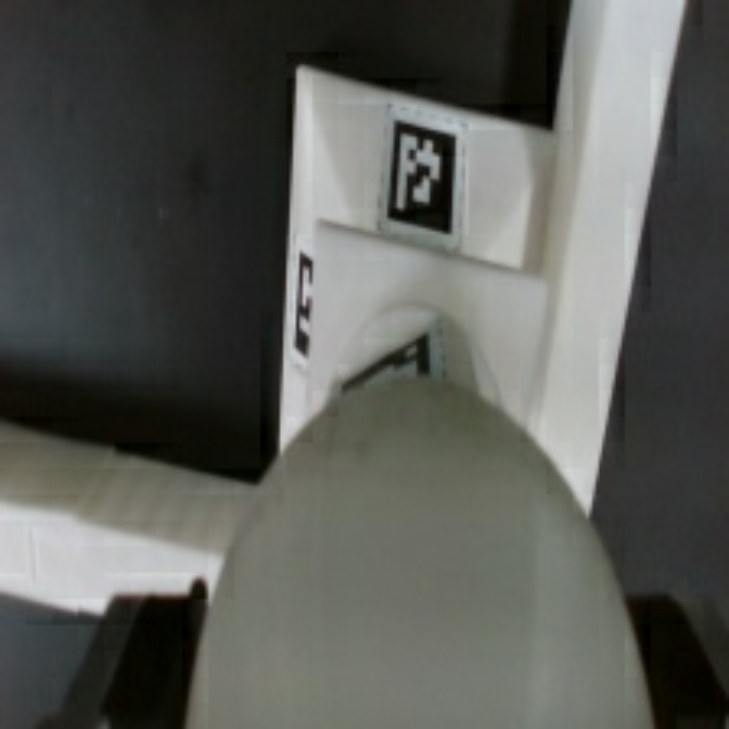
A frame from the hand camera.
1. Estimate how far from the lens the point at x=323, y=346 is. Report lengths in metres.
0.129 metres.
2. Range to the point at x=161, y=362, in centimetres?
19.8 centimetres.
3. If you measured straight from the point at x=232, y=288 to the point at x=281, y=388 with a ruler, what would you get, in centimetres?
2.8 centimetres.
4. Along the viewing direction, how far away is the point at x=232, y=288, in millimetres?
191 millimetres.
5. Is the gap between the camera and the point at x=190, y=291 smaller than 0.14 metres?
No.
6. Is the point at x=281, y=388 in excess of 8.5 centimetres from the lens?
Yes.
